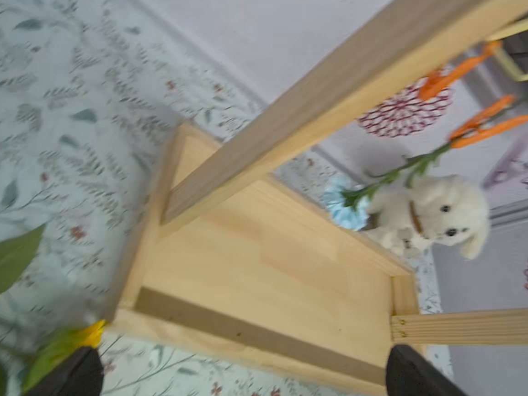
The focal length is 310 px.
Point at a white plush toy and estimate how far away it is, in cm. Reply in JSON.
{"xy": [439, 212], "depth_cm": 52.6}
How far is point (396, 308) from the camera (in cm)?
61.7
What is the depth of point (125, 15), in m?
0.445
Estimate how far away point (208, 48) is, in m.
0.547
